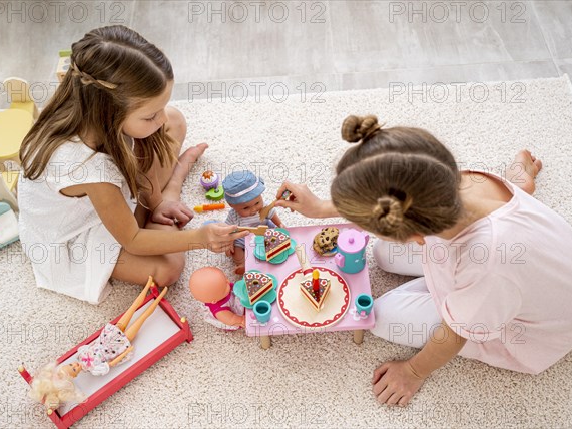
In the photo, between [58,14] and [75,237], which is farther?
[58,14]

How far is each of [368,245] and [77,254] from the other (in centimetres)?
66

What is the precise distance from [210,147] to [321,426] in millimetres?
797

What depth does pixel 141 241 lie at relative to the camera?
1224 mm

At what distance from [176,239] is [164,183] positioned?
301mm

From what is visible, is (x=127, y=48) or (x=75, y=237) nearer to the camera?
(x=127, y=48)

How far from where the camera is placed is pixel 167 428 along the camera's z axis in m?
1.18

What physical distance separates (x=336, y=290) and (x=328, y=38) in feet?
3.12

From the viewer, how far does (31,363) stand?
49.8 inches

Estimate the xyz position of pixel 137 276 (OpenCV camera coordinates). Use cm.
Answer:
(-33, 14, 131)

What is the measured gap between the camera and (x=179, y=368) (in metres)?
1.24

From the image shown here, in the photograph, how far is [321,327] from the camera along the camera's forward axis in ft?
3.74

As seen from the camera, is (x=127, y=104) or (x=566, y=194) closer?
(x=127, y=104)

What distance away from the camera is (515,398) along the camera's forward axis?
1174 millimetres

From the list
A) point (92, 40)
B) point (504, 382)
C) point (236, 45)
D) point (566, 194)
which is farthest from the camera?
point (236, 45)

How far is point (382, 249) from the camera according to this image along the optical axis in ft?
4.28

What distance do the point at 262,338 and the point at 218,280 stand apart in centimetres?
17

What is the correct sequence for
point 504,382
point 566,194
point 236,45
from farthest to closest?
point 236,45
point 566,194
point 504,382

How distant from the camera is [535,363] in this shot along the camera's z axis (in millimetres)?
1141

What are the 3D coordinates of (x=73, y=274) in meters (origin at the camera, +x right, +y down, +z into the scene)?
(-0.47, 0.13, 1.30)

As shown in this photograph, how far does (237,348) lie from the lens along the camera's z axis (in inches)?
49.7

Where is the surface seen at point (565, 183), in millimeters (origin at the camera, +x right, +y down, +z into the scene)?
(695, -76, 1458)

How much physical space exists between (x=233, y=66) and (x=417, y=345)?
1.02 metres
